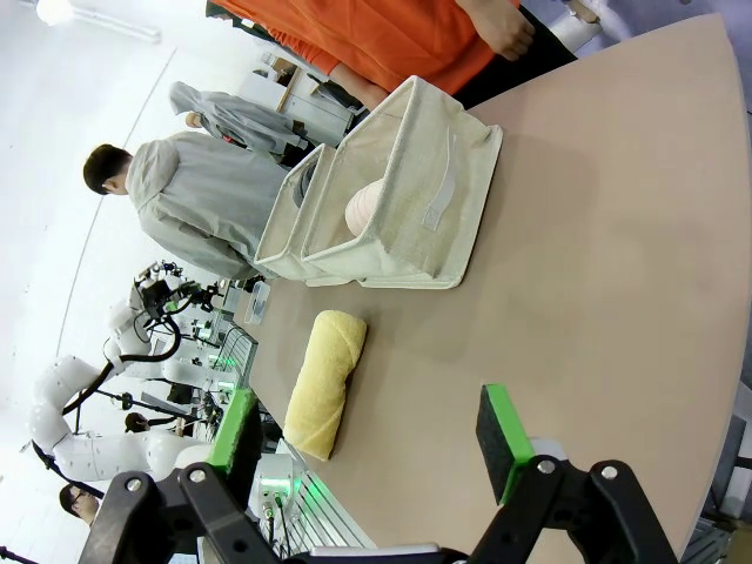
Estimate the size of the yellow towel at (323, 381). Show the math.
True size ≈ 21.2 cm
Endpoints: (303, 451), (344, 313)
Size in the image = √((344 - 303)² + (451 - 313)²) = 144 px
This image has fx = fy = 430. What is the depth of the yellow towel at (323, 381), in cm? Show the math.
Depth = focal length × true size / size in the image = 430 × 21.2 / 144 = 63.3 cm
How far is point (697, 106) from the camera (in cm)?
25.4
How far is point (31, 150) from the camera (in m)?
3.644
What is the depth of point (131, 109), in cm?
426.1
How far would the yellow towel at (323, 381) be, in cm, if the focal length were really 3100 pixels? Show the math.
Depth = focal length × true size / size in the image = 3100 × 21.2 / 144 = 456.4 cm
